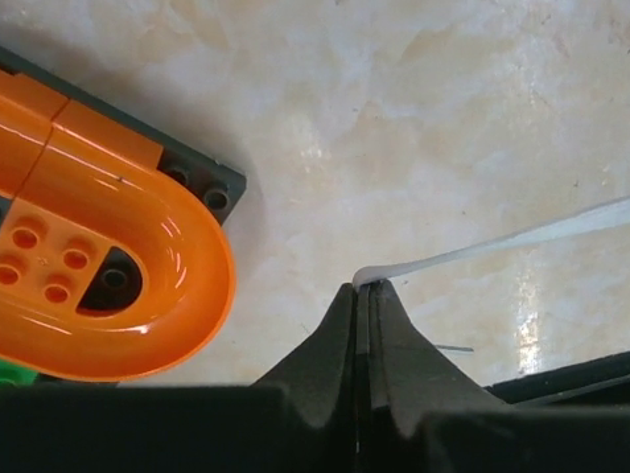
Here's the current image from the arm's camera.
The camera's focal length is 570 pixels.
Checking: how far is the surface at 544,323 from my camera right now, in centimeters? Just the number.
27.0
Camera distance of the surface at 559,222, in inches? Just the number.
9.4
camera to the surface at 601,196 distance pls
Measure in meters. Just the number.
0.234
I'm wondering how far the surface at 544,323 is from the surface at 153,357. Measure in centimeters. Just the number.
17.8
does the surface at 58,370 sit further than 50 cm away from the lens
No
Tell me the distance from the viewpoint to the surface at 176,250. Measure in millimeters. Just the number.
202
